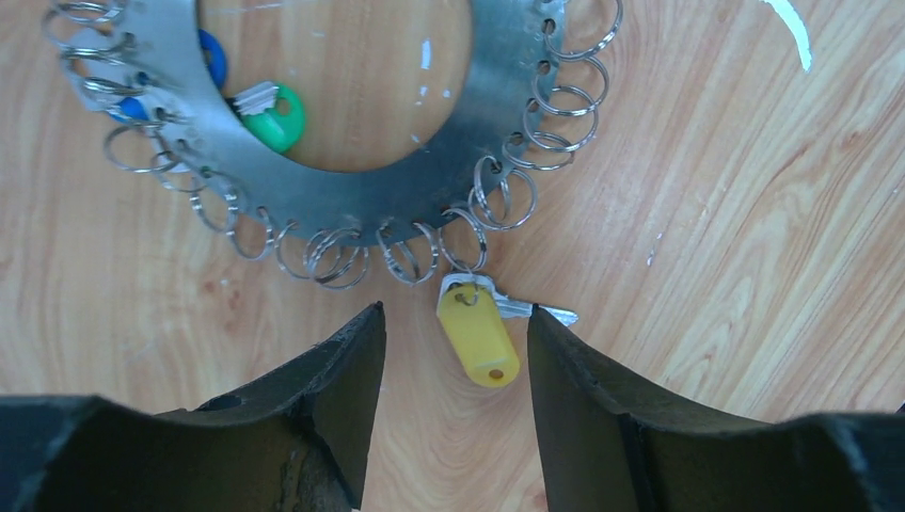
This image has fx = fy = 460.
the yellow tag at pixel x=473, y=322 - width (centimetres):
2.1
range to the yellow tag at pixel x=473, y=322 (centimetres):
17.4
